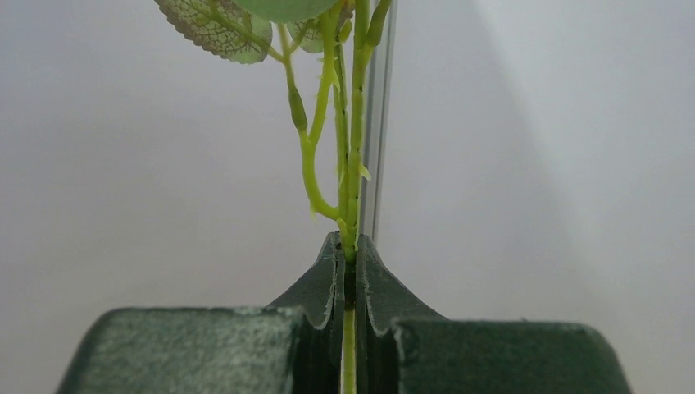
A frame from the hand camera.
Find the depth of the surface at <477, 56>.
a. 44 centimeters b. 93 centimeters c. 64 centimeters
a
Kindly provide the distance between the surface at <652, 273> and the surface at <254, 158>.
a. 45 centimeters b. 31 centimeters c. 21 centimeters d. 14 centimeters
a
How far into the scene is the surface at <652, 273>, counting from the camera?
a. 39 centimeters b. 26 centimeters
a
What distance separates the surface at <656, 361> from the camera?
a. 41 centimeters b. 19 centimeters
a
